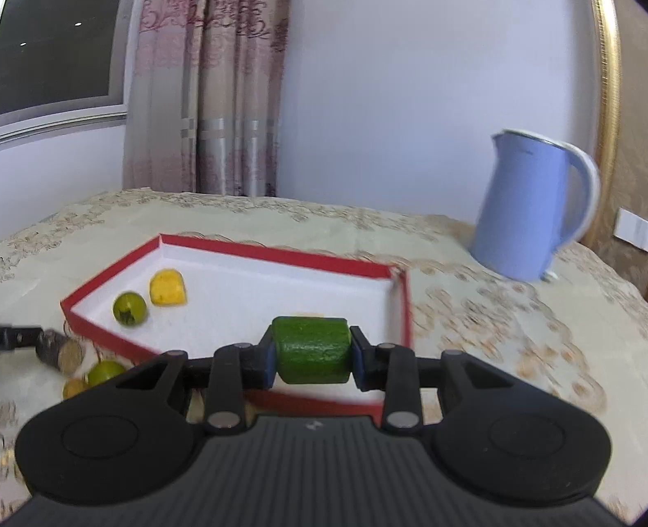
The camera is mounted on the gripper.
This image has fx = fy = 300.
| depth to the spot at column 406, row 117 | 100.9cm |
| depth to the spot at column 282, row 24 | 103.4cm |
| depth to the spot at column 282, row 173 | 136.4cm |
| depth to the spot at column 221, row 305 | 30.2cm |
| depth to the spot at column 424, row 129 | 99.2cm |
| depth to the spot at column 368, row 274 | 34.4cm |
